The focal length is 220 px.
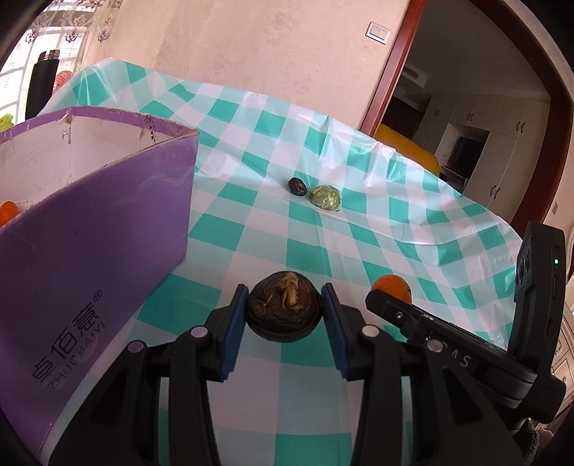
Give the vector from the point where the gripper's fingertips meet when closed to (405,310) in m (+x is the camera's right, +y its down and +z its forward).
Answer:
(0.084, 0.017, 0.002)

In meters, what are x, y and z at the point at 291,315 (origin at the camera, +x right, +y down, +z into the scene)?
(0.003, 0.038, 0.102)

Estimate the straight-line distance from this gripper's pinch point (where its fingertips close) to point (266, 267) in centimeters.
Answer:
10.6

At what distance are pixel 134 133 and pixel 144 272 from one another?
5.80 inches

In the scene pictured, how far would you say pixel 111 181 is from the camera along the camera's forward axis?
0.07 m

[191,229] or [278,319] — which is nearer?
[278,319]

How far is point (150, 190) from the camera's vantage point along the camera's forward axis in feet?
0.35

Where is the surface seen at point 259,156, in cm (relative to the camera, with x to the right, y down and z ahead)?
(-5.7, -16.8, 44.5)

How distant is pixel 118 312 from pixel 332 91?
917 mm

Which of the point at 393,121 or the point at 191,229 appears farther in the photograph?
the point at 393,121

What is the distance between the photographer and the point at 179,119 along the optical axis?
0.36m

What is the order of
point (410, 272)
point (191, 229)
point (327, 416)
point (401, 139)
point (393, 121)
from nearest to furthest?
point (327, 416) < point (191, 229) < point (410, 272) < point (401, 139) < point (393, 121)

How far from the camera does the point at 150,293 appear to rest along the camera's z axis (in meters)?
0.15

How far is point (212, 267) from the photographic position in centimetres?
20.7

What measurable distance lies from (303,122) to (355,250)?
1.038 ft

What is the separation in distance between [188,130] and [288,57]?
81.7cm

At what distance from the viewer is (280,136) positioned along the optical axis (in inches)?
17.93

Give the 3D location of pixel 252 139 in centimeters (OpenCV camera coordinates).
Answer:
(-7.2, -20.9, 44.6)

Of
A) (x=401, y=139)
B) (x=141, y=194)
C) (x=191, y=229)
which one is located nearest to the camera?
(x=141, y=194)

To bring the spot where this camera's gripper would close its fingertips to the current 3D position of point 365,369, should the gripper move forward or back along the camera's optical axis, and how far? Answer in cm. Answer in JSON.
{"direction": "back", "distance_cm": 6.8}

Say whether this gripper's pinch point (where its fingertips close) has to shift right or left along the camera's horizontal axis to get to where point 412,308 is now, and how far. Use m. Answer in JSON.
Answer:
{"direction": "right", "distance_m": 0.089}

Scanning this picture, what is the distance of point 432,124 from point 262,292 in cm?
409.0

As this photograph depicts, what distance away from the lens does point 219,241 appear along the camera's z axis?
244mm

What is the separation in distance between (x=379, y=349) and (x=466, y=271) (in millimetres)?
446

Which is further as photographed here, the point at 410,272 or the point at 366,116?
the point at 366,116

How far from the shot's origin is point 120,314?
114mm

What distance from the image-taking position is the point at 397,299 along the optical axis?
0.15m
